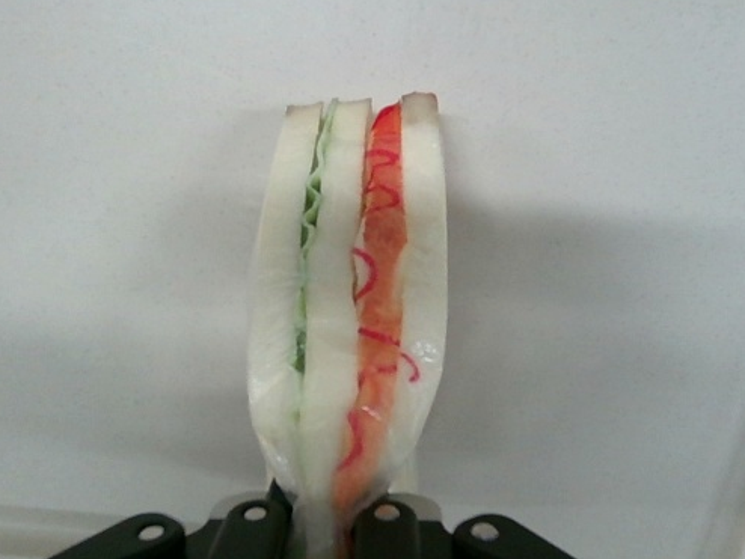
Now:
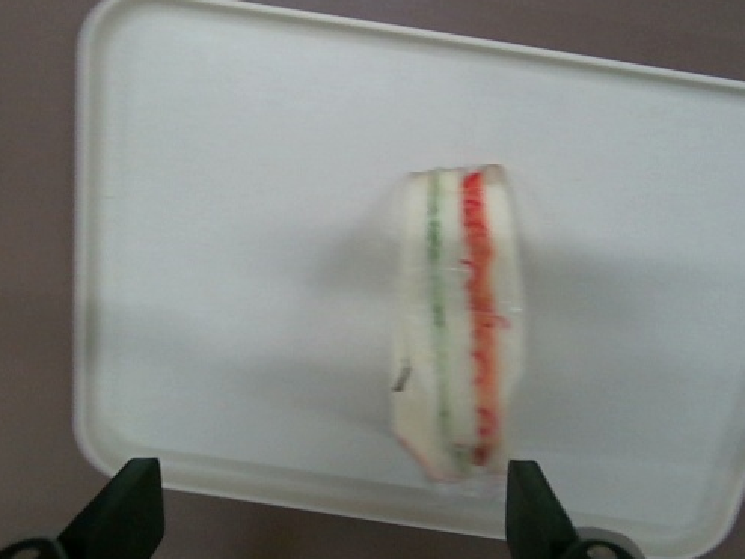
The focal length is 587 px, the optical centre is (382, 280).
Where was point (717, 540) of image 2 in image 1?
out of view
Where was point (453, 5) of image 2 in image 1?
out of view
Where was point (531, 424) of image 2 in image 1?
[475, 445]
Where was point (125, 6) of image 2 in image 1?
out of view
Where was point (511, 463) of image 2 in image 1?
on the gripper
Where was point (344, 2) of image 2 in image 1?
out of view
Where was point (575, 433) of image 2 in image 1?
[534, 454]
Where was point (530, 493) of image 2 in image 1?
on the gripper
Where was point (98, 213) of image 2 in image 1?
out of view
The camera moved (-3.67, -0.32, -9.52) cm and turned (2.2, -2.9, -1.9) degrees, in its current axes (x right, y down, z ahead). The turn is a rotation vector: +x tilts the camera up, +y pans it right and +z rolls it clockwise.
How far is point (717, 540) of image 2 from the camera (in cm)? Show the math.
In image 1: out of view, so can't triangulate
Depth ≈ 34.0 cm
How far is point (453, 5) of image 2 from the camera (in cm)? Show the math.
In image 1: out of view, so can't triangulate
Depth ≈ 27.5 cm
